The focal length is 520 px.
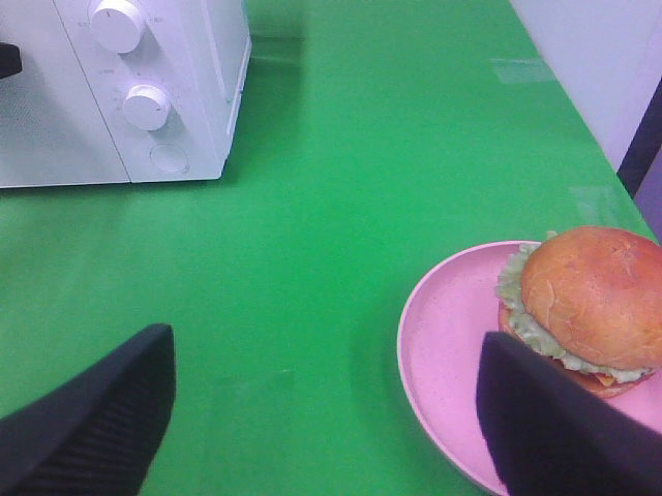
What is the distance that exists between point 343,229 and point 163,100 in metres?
0.19

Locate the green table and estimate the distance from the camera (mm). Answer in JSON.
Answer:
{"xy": [341, 185], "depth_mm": 518}

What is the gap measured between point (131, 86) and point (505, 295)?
13.42 inches

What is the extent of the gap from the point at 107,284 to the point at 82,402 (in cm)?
39.7

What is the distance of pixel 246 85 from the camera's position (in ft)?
2.14

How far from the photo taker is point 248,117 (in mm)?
605

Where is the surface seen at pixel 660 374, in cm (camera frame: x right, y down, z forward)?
(22.5, 9.9, 35.6)

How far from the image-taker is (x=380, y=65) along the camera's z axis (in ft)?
2.19

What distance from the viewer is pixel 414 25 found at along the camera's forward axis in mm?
736

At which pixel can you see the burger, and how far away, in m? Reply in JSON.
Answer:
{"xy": [590, 311], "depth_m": 0.285}

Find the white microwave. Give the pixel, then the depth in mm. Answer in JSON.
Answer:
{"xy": [197, 113], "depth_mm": 460}

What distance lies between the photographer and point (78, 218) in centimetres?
50.4

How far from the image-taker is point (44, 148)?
1.581ft

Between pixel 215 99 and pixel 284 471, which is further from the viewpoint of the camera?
pixel 215 99

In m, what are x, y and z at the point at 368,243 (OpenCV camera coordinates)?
(0.034, 0.013, 0.464)

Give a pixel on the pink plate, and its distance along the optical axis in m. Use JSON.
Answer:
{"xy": [445, 351], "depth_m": 0.384}

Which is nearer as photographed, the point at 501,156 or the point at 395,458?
the point at 395,458

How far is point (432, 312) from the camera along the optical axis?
403 millimetres

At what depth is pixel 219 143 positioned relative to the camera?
0.50m

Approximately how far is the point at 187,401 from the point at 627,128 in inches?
19.55

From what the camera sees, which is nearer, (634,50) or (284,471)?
(284,471)
